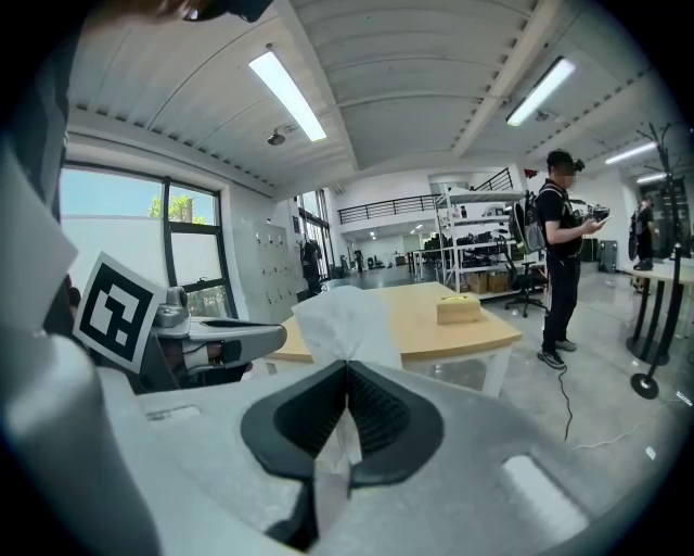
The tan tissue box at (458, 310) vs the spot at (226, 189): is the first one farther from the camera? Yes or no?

No.

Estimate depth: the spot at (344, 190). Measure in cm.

474 cm, roughly.

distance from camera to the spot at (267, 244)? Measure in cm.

Its depth is about 232 cm.

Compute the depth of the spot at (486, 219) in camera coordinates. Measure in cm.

The spot at (486, 219) sits about 212 cm away.

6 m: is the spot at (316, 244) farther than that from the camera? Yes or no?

No.

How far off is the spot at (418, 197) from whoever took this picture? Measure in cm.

Roughly 439 cm from the viewpoint.

